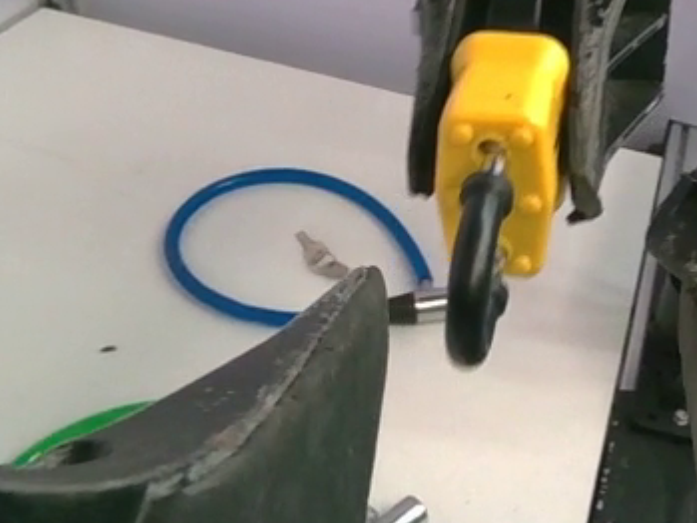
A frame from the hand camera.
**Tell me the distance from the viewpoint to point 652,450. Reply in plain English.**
Somewhere near 57.7 cm.

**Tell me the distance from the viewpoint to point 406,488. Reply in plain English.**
Somewhere near 56.9 cm.

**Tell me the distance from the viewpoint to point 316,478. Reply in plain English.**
Somewhere near 10.2 cm.

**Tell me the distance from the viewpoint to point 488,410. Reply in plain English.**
Somewhere near 60.8 cm.

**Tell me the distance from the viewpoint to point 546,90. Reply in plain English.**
Somewhere near 17.9 cm.

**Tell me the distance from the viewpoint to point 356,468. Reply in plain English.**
Somewhere near 12.2 cm.

